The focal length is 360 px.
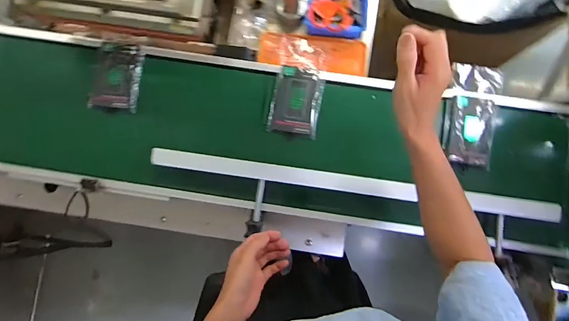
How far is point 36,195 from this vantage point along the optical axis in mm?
775

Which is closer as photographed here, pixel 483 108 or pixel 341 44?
pixel 483 108

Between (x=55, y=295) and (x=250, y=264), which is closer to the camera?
(x=250, y=264)

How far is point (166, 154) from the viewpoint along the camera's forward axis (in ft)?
2.23

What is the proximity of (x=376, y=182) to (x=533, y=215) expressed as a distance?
0.975 feet

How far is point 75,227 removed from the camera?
1438 mm

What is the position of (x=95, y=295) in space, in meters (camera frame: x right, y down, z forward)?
(-0.730, 0.523, 1.411)

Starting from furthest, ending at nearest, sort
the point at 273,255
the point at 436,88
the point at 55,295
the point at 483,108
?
the point at 55,295 > the point at 483,108 > the point at 273,255 > the point at 436,88

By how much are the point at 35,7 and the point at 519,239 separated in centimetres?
104.0

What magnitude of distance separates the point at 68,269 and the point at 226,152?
977 millimetres

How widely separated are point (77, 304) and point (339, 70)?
1304 mm

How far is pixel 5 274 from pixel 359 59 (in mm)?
1415

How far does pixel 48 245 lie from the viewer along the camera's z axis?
132.4 cm

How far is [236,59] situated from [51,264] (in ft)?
3.81

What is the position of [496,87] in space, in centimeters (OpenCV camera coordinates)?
(41.2, -14.2, 70.8)

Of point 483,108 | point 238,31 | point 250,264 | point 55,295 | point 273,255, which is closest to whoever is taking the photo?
point 250,264

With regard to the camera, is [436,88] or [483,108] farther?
[483,108]

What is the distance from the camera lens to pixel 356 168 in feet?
2.72

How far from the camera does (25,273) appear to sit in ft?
4.35

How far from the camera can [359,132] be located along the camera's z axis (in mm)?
811

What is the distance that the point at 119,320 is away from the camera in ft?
4.65

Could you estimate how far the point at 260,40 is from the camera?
0.81 metres

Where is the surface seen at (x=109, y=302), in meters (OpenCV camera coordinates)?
(-0.681, 0.553, 1.419)
